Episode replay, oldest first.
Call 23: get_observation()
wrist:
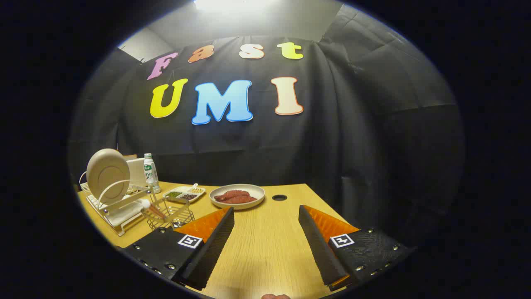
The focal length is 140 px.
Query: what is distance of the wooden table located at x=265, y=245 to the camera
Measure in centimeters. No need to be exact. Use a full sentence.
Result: The wooden table located at x=265, y=245 is at a depth of 22cm.
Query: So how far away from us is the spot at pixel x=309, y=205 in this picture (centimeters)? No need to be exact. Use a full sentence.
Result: Relative to the camera, the spot at pixel x=309, y=205 sits at a depth of 40cm.
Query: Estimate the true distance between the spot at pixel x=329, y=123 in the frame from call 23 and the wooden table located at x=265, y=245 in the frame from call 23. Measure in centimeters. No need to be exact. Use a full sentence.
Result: The Euclidean distance from the spot at pixel x=329, y=123 in the frame from call 23 to the wooden table located at x=265, y=245 in the frame from call 23 measures 77cm.
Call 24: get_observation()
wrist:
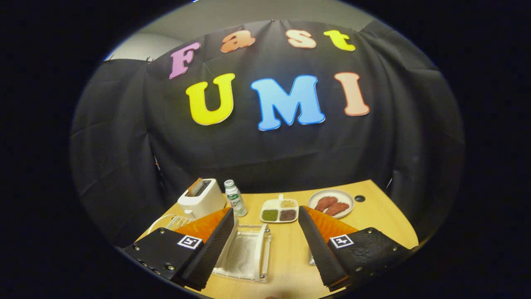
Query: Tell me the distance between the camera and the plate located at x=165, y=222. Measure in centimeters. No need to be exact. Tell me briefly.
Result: The plate located at x=165, y=222 is at a depth of 46cm.
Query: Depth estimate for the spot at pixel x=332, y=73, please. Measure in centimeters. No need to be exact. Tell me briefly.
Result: The spot at pixel x=332, y=73 sits 59cm from the camera.
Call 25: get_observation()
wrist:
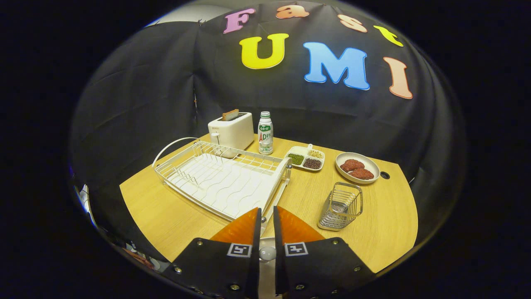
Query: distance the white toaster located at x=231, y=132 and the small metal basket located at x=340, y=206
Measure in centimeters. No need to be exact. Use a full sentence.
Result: The small metal basket located at x=340, y=206 lies at a distance from the white toaster located at x=231, y=132 of about 46cm.
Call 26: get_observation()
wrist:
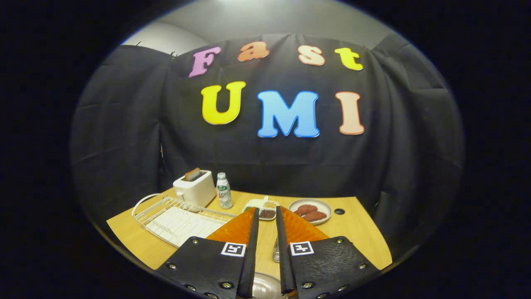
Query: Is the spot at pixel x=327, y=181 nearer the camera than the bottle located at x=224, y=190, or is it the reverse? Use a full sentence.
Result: Between the spot at pixel x=327, y=181 and the bottle located at x=224, y=190, the one more in the foreground is the bottle located at x=224, y=190.
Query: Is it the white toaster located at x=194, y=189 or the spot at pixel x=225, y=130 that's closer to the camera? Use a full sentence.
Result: Between the white toaster located at x=194, y=189 and the spot at pixel x=225, y=130, the one closer to the camera is the white toaster located at x=194, y=189.
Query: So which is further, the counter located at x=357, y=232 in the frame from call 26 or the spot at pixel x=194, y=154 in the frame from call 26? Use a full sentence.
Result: Of the counter located at x=357, y=232 in the frame from call 26 and the spot at pixel x=194, y=154 in the frame from call 26, the one with the larger depth is the spot at pixel x=194, y=154 in the frame from call 26.
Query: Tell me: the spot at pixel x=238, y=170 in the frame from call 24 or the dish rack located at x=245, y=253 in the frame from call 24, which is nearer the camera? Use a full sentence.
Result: Of the spot at pixel x=238, y=170 in the frame from call 24 and the dish rack located at x=245, y=253 in the frame from call 24, the one in front from the camera's view is the dish rack located at x=245, y=253 in the frame from call 24.
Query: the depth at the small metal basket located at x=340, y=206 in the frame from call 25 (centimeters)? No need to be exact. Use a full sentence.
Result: In camera coordinates, the small metal basket located at x=340, y=206 in the frame from call 25 has a depth of 31cm.
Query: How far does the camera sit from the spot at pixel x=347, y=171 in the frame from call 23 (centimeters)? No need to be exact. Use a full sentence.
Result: The depth of the spot at pixel x=347, y=171 in the frame from call 23 is 67cm.
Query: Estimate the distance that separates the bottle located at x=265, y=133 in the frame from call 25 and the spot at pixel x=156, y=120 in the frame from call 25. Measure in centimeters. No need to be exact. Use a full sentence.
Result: The vector from the bottle located at x=265, y=133 in the frame from call 25 to the spot at pixel x=156, y=120 in the frame from call 25 has a length of 77cm.
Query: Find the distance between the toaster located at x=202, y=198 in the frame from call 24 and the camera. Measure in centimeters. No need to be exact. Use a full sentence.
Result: From the lens, the toaster located at x=202, y=198 in the frame from call 24 is about 45cm away.
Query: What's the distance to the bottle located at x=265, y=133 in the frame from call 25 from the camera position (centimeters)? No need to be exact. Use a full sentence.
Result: Seen from the camera, the bottle located at x=265, y=133 in the frame from call 25 lies at a depth of 53cm.
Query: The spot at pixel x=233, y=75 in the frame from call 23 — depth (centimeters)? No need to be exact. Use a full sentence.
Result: The spot at pixel x=233, y=75 in the frame from call 23 lies at roughly 72cm from the camera.
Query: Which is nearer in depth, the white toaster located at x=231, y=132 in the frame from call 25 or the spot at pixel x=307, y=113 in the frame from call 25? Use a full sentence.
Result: Comparing how far the white toaster located at x=231, y=132 in the frame from call 25 and the spot at pixel x=307, y=113 in the frame from call 25 are from the camera, the nearer is the white toaster located at x=231, y=132 in the frame from call 25.
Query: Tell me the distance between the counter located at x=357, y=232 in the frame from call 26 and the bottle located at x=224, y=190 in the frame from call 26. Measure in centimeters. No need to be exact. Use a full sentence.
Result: Measured in 3D, the distance from the counter located at x=357, y=232 in the frame from call 26 to the bottle located at x=224, y=190 in the frame from call 26 is 62cm.
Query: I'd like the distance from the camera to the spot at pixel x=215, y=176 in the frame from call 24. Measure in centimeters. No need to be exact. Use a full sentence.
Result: Looking through the camera, the spot at pixel x=215, y=176 in the frame from call 24 is about 79cm away.
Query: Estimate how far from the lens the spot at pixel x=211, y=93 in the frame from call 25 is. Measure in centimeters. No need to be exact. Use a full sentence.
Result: The z-distance from the camera to the spot at pixel x=211, y=93 in the frame from call 25 is 80cm.
